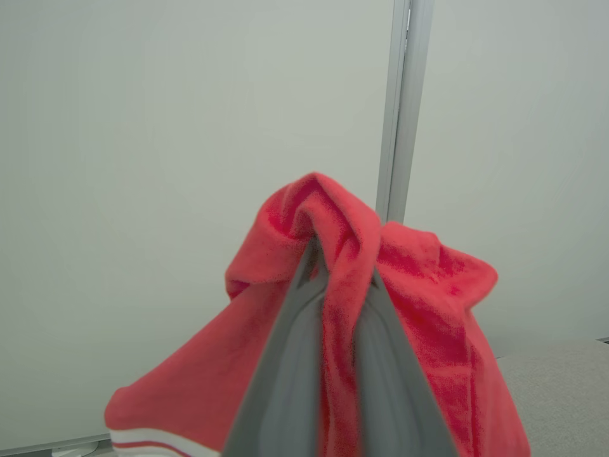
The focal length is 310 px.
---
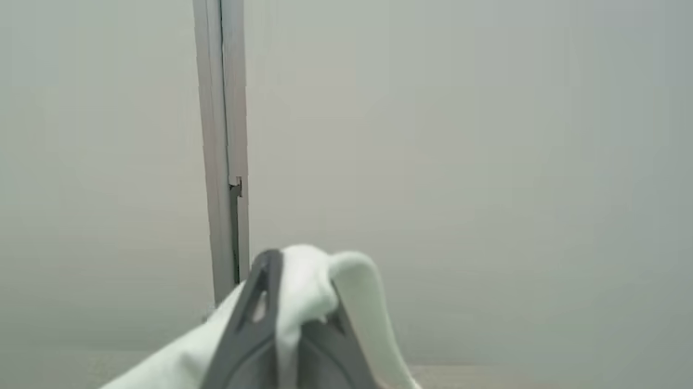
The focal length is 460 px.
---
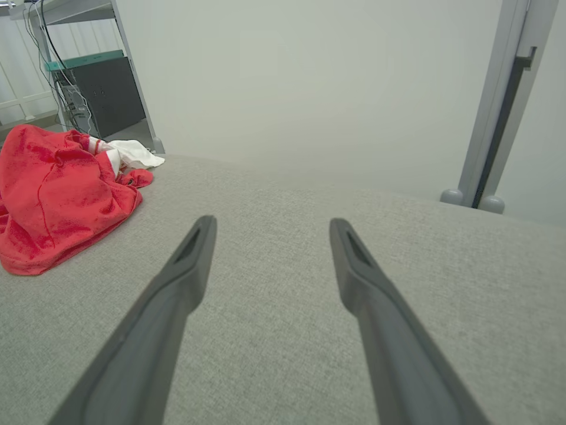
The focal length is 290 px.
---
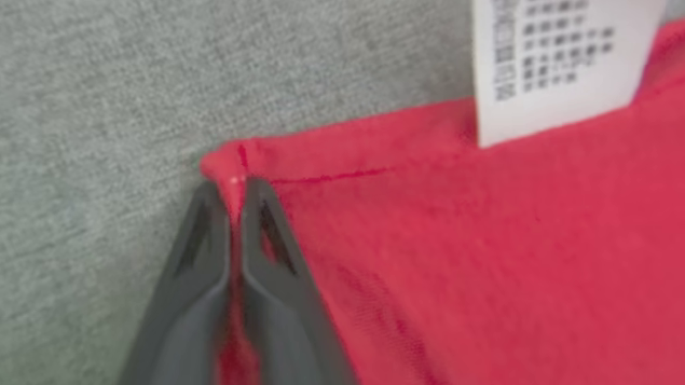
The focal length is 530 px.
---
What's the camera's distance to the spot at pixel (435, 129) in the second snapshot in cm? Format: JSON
{"result_cm": 68.2}
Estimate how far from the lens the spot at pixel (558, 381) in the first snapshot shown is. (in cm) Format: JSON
{"result_cm": 49.6}
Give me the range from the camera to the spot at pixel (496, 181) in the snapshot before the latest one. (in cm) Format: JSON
{"result_cm": 53.8}
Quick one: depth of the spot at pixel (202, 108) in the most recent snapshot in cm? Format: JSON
{"result_cm": 9.0}
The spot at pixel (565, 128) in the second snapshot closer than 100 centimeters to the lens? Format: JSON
{"result": true}
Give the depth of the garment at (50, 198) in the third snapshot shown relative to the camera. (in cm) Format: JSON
{"result_cm": 28.9}
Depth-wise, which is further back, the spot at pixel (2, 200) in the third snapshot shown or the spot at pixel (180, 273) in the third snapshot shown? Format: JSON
{"result": "spot at pixel (2, 200) in the third snapshot shown"}
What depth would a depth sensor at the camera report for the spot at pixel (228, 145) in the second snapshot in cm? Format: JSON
{"result_cm": 69.3}
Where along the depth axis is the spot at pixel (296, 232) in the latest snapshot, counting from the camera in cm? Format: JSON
{"result_cm": 9.4}
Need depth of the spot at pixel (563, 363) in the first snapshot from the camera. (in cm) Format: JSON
{"result_cm": 53.4}
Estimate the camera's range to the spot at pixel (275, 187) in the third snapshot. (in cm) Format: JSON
{"result_cm": 40.1}
